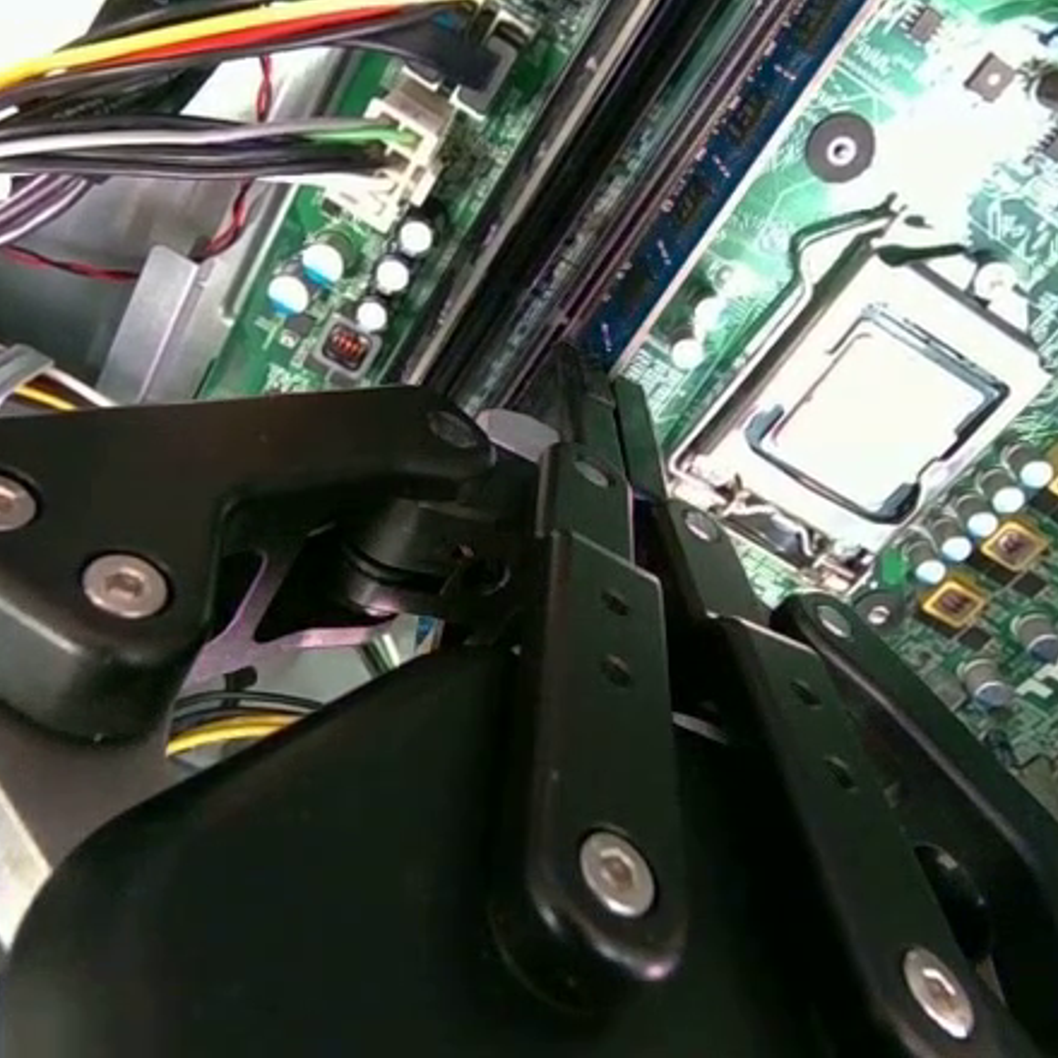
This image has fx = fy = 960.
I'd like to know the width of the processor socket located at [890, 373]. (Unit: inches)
About 2.4 in across.
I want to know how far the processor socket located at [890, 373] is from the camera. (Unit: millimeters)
Depth: 183 mm.
